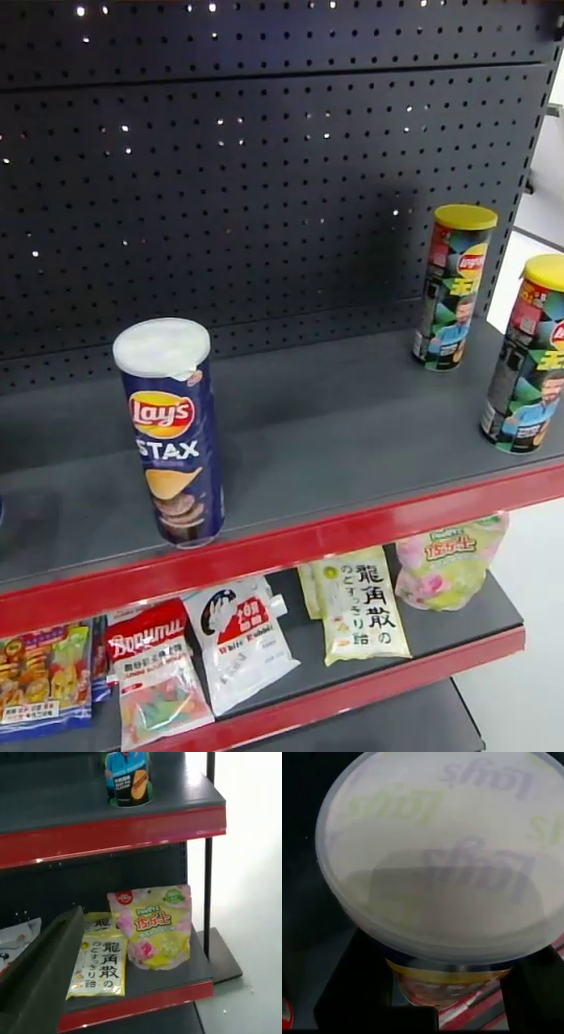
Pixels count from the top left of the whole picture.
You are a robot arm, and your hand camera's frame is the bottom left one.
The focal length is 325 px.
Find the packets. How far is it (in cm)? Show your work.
Pixel: (148, 929)
Endpoints: (122, 932), (191, 925)
Size in the image = sqrt((191 - 122)^2 + (932 - 925)^2) = 69 px
Physical size ≈ 14.9 cm
Distance from the camera = focal length * physical size / size in the image = 325 * 14.9 / 69 = 70.2 cm
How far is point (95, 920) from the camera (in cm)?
85.6
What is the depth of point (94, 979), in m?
0.724
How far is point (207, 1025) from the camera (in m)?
1.277
